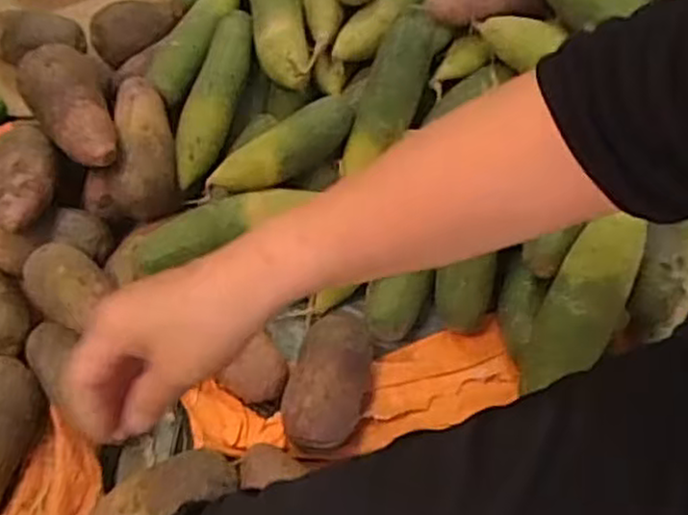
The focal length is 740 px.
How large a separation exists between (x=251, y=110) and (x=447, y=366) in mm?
348

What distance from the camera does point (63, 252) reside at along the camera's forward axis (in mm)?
668

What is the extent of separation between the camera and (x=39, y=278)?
2.193ft

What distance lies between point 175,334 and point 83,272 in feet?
1.112

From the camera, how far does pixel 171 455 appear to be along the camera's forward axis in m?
0.638

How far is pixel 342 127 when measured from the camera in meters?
0.751

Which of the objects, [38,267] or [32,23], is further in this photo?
[32,23]

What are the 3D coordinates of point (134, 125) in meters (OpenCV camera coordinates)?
(-0.218, -0.137, 0.755)

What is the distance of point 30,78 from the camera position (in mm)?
754

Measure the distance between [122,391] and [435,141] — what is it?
0.209m

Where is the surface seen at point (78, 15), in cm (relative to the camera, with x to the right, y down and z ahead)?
(-37.1, -33.7, 100.7)

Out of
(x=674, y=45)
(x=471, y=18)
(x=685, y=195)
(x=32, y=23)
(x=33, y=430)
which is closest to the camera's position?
(x=674, y=45)

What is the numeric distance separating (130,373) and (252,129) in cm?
46.4

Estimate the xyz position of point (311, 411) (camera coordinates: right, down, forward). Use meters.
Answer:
(-0.029, 0.136, 0.653)

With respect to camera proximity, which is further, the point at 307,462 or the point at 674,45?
the point at 307,462

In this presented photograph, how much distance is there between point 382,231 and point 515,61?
0.484m

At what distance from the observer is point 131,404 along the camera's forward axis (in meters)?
0.391

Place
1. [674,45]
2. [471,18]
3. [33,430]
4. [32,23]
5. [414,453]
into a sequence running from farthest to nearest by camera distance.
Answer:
[32,23] → [471,18] → [33,430] → [414,453] → [674,45]

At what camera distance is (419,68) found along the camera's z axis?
2.477 feet

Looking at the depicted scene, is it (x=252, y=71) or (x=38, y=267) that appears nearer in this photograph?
(x=38, y=267)

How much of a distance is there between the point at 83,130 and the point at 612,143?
1.768 ft

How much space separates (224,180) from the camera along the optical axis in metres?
0.747

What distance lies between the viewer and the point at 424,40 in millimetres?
759
